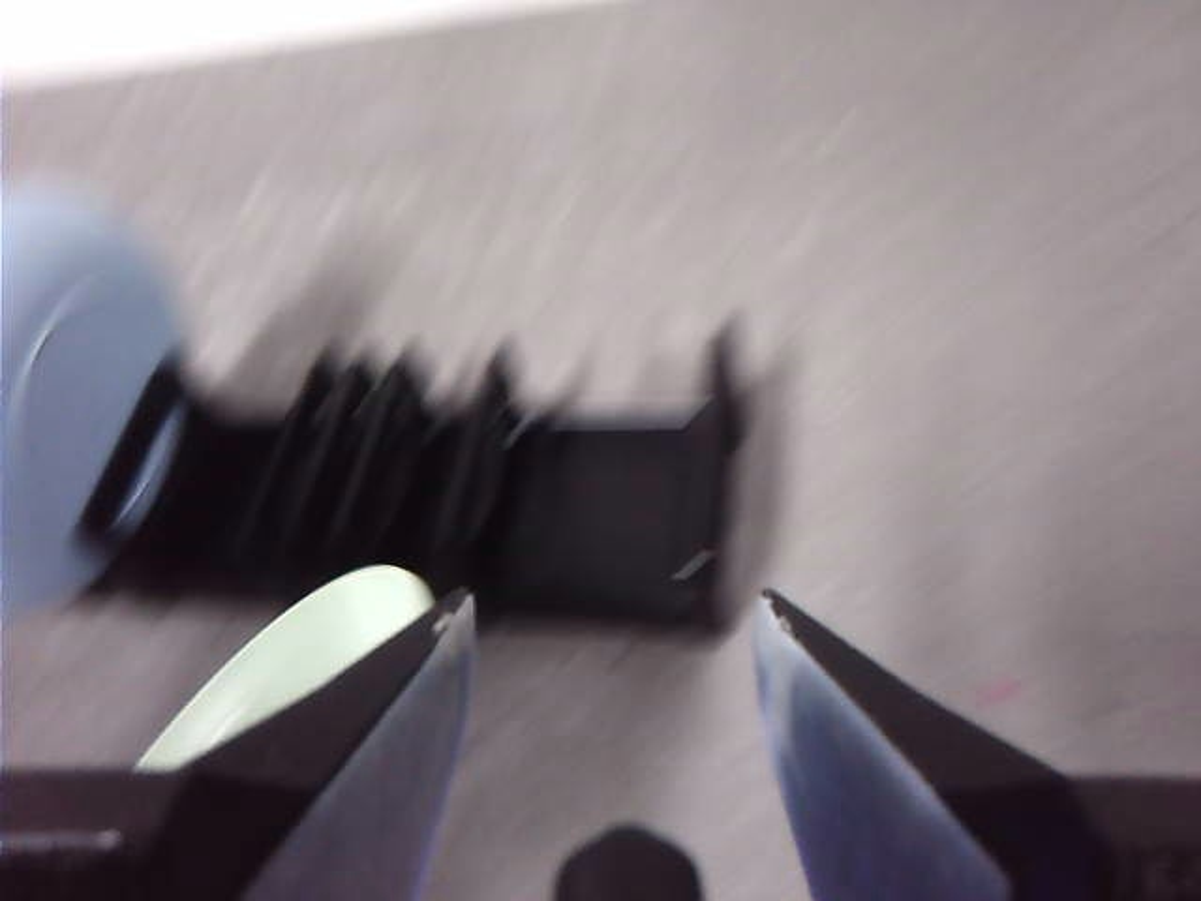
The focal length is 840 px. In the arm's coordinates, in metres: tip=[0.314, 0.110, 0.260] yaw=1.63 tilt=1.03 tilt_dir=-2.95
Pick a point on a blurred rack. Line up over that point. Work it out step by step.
Blurred rack: pixel (601, 496)
Spot straight below the gripper: (742, 891)
Offset right in the image ≈ -0.056 m
Offset up in the image ≈ 0.178 m
Image right, in the arm's axes = (cos(yaw), sin(yaw)) = (cos(1.63), sin(1.63)) = (-0.059, 0.998)
Image up, in the arm's axes = (-sin(yaw), cos(yaw)) = (-0.998, -0.059)
Move = offset right * image right + offset up * image up = -0.056 * (-0.059, 0.998) + 0.178 * (-0.998, -0.059) = (-0.174, -0.066) m
New position = tip + move = (0.314, 0.110) + (-0.174, -0.066) = (0.140, 0.044) m
Length of the move = sqrt((-0.174)^2 + (-0.066)^2) = 0.186 m
Already lined up (within 0.02 m)? 0.186 >= 0.02, so no
